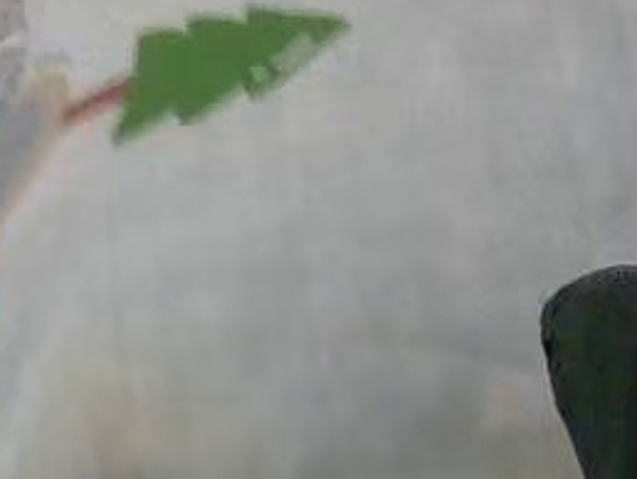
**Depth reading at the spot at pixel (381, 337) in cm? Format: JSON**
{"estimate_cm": 15.1}

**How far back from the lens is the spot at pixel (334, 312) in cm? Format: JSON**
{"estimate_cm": 15.2}

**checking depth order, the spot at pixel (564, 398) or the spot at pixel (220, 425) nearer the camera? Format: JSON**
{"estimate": "spot at pixel (564, 398)"}

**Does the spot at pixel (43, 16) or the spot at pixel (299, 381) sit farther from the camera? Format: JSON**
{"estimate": "spot at pixel (43, 16)"}

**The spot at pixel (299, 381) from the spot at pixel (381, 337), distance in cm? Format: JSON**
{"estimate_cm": 1.4}

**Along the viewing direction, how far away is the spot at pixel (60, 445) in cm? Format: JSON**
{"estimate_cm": 14.7}

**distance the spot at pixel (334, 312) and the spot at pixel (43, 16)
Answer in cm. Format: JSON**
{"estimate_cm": 15.2}

